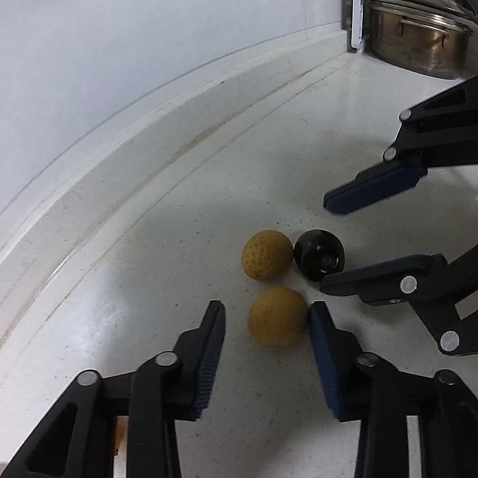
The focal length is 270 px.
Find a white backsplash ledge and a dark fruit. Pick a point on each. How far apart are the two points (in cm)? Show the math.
White backsplash ledge: at (101, 168), depth ≈ 16.7 cm
Dark fruit: at (319, 255), depth ≈ 13.4 cm
Gap in the image plane ≈ 15.7 cm
Depth gap = 16.7 − 13.4 = 3.3 cm
Total distance = √(gap in the image plane² + depth gap²) = √(15.7² + 3.3²) = 16.0 cm
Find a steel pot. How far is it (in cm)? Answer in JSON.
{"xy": [421, 44], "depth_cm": 29.6}
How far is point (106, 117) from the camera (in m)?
0.163
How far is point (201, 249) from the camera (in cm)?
16.3
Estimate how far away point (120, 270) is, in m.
0.158
